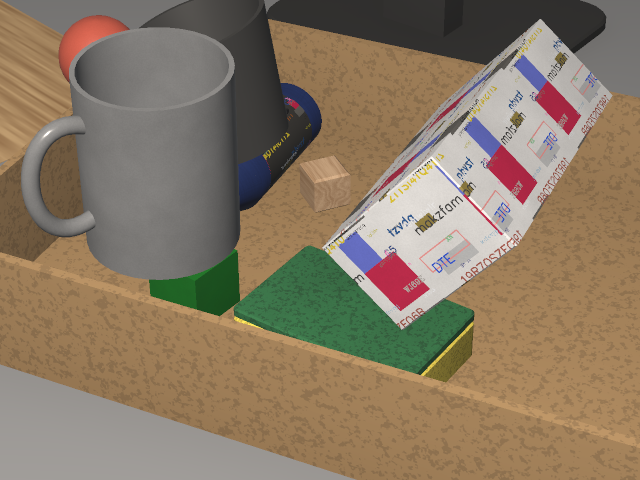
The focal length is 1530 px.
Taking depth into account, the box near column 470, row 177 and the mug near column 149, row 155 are 167 mm apart.
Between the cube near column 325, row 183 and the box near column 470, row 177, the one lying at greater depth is the cube.
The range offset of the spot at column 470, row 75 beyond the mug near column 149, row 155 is 172 mm.
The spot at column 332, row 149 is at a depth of 1015 mm.
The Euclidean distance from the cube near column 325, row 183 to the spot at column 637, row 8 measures 372 mm.
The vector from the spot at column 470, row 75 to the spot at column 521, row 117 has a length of 155 mm.
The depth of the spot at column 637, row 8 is 1185 mm.
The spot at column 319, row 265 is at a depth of 856 mm.
